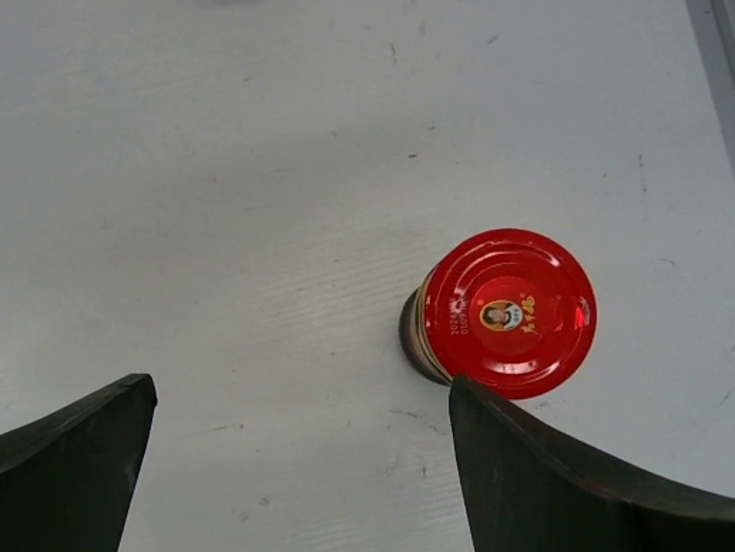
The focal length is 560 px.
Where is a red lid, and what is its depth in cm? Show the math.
Position in the image: (509, 298)
Edges: (431, 279), (590, 342)
Apparent size = sqrt((590 - 431)^2 + (342 - 279)^2) = 171 px
Physical size: about 6.4 cm
Distance from the camera = focal length * physical size / apparent size = 560 * 6.4 / 171 = 21.0 cm
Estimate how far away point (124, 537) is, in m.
0.35
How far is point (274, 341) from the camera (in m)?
0.35
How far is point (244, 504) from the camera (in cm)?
34.6
